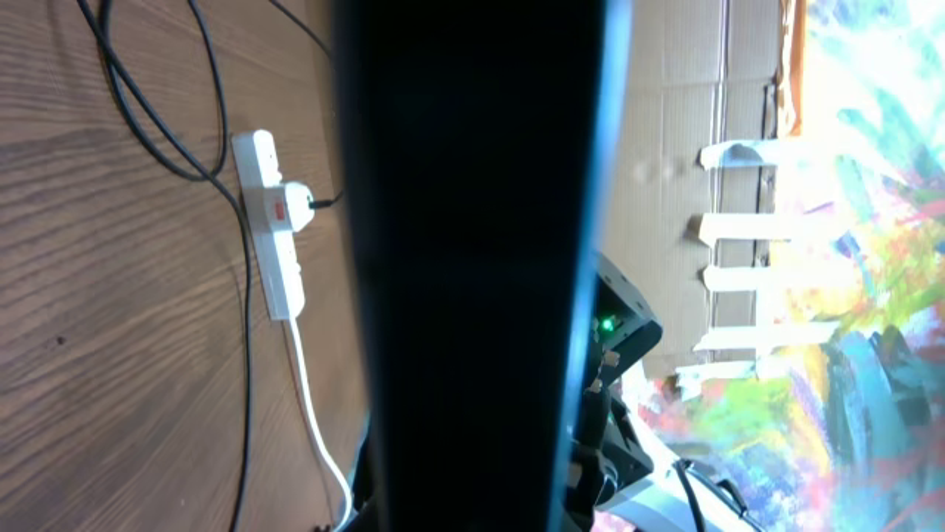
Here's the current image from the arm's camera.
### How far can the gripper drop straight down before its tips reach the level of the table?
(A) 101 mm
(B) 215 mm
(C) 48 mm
B

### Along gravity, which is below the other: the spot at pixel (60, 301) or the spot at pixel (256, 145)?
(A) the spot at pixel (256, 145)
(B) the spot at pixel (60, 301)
B

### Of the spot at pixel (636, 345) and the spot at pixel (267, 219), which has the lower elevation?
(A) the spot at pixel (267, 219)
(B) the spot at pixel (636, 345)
A

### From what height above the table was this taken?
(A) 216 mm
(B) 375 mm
A

